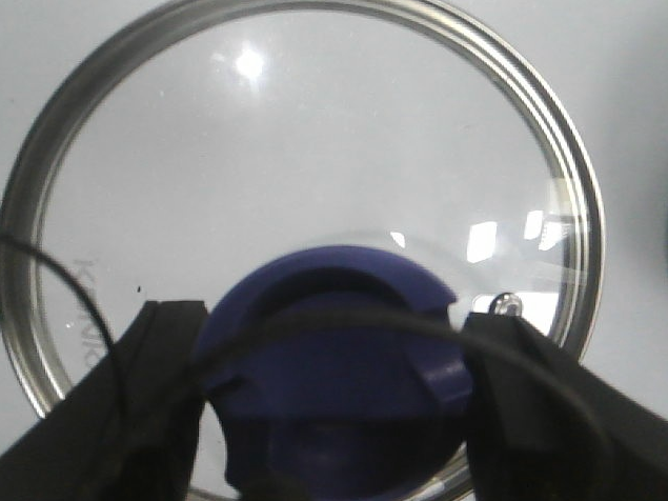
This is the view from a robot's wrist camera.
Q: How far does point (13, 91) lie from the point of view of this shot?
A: 24.9cm.
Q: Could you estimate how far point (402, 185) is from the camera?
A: Depth: 26.2cm.
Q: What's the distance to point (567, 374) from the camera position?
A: Roughly 8.4cm.
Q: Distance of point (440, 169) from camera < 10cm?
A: no
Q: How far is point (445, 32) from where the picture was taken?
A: Looks like 15.1cm.
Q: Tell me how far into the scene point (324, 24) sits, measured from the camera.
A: Looks like 24.8cm.
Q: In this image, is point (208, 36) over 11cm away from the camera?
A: yes
